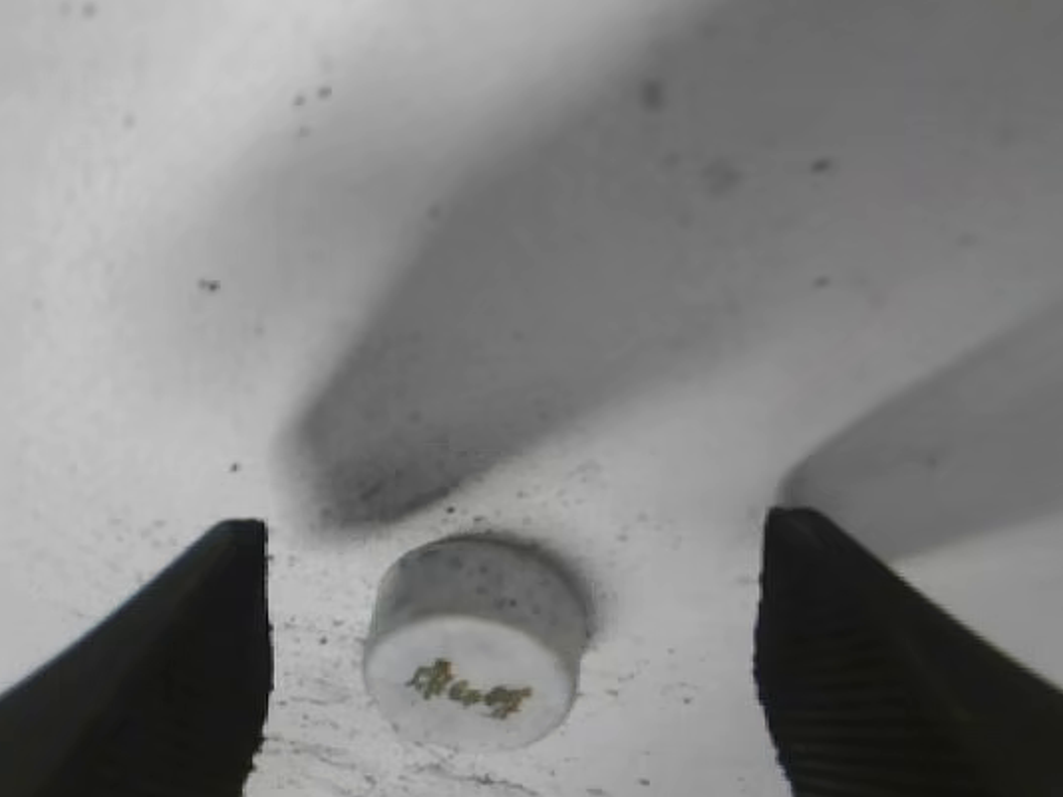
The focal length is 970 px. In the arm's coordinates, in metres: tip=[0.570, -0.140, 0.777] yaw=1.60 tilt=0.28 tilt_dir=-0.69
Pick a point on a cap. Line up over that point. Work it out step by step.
Cap: at (477, 640)
Spot straight below the gripper: (519, 584)
Error right in the picture ≈ -0.004 m
Error up in the picture ≈ -0.007 m
Picture right, in the arm's axes = (cos(yaw), sin(yaw)) = (cos(1.60), sin(1.60)) = (-0.029, 1.000)
Picture up, in the arm's axes = (-sin(yaw), cos(yaw)) = (-1.000, -0.029)
Move = error right × picture right + error up × picture up = -0.004 × (-0.029, 1.000) + (-0.007) × (-1.000, -0.029) = (0.007, -0.004) m
Goal = tip + move = (0.570, -0.140) + (0.007, -0.004) = (0.577, -0.144) m
Distance to move = √(0.007² + (-0.004)²) = 0.008 m
Lined up before the move (within 0.02 m)? 0.008 < 0.02, so yes
